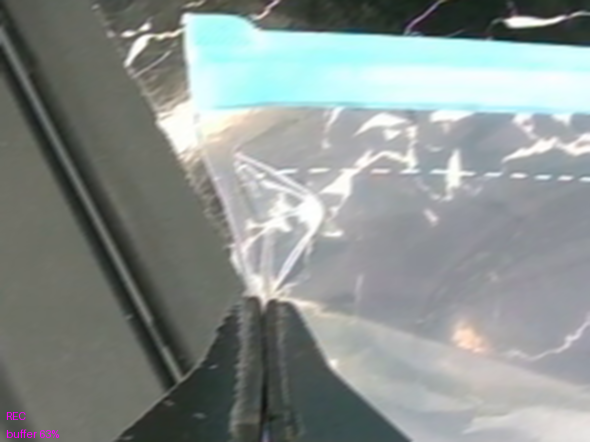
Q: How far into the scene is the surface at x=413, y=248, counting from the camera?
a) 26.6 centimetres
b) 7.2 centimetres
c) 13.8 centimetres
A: a
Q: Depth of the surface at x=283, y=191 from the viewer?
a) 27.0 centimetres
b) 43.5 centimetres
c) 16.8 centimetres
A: a
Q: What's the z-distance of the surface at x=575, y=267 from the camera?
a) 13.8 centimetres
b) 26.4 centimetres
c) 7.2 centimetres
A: b
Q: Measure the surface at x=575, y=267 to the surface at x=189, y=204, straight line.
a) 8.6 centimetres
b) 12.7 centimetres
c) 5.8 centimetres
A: b
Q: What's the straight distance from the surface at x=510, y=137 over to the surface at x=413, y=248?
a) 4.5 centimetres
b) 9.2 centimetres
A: a
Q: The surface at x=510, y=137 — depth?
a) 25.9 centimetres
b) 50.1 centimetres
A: a
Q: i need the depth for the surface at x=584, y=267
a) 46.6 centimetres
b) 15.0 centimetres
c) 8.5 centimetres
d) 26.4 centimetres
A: d
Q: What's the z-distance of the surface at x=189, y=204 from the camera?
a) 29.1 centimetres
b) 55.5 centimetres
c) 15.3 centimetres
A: a
